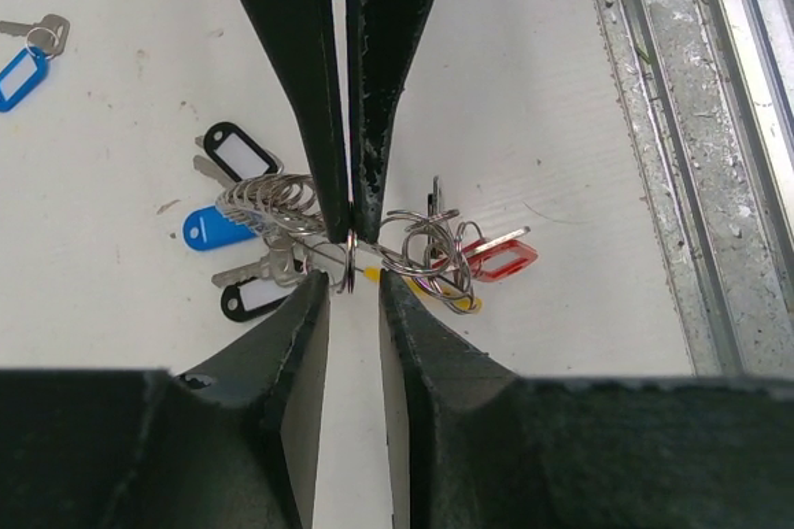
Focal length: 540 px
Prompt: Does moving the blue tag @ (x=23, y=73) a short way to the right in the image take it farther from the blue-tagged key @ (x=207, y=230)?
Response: no

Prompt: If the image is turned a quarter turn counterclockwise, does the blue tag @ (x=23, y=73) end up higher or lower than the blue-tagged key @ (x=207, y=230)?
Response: lower

